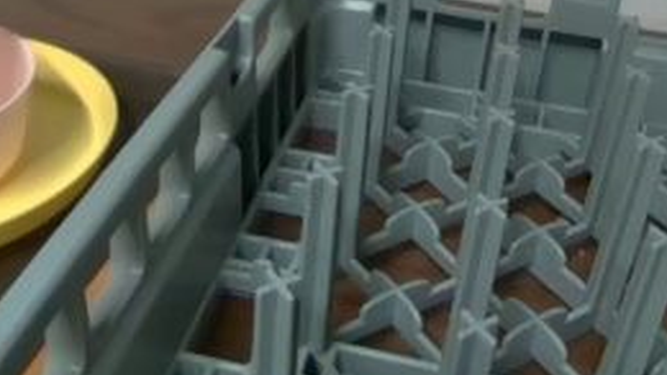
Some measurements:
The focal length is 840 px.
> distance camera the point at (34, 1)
54.7 centimetres
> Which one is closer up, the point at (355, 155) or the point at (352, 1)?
the point at (355, 155)
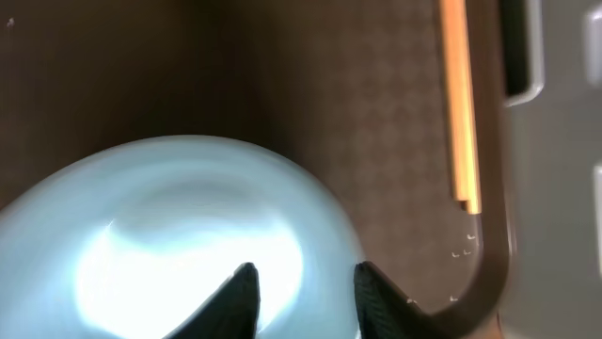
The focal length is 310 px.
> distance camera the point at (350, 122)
16.3 centimetres
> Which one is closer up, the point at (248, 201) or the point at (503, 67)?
the point at (248, 201)
